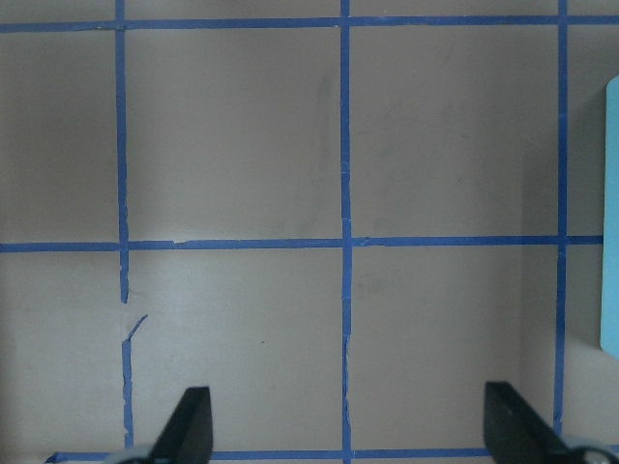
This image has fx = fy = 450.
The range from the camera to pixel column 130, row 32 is nineteen inches.
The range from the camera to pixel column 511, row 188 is nineteen inches.
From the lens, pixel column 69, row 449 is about twenty inches away.
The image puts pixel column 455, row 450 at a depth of twenty inches.
